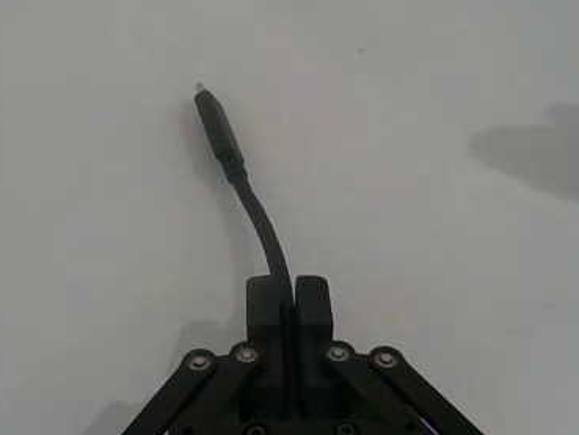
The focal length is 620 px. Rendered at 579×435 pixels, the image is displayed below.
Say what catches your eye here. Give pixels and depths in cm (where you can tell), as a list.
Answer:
- plug [217,123]: 23.0 cm
- cable [261,211]

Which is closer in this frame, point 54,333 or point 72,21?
point 54,333

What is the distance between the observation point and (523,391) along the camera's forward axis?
0.593ft

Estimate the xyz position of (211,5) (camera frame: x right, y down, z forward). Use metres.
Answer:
(-0.036, -0.098, 0.290)

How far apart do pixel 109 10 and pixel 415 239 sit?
0.600 feet

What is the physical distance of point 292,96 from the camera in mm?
250

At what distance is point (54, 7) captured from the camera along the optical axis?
0.293 metres

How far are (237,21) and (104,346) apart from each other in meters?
0.159

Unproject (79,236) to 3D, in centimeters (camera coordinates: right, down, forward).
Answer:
(-7.7, 0.7, 22.3)

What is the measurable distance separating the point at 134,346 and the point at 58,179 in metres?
0.080

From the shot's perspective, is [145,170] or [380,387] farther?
[145,170]

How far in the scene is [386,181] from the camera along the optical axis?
22.5 centimetres

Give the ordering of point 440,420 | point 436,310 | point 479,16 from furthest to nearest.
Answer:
point 479,16, point 436,310, point 440,420

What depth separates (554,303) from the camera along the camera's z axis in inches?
7.71

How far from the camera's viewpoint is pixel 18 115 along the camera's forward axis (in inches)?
10.08

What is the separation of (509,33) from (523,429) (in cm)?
17.0

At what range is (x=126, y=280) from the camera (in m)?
0.212

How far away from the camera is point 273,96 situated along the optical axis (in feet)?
0.822
